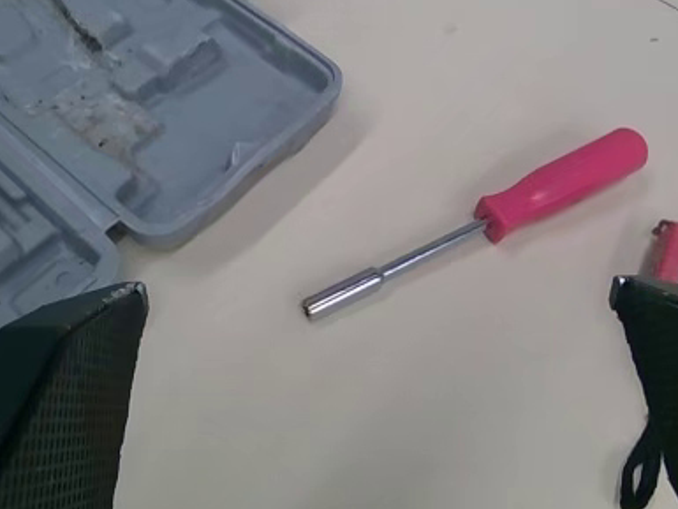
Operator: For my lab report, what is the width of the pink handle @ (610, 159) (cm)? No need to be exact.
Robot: 2 cm or so.
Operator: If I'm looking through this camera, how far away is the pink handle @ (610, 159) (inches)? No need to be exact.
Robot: Looks like 13 in.
